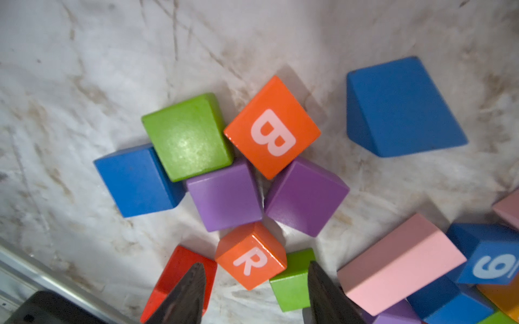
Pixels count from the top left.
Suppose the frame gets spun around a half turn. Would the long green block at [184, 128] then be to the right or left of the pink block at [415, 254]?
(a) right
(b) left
(a) right

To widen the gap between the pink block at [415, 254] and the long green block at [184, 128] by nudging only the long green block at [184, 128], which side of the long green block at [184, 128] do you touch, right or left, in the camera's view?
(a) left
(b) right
(b) right

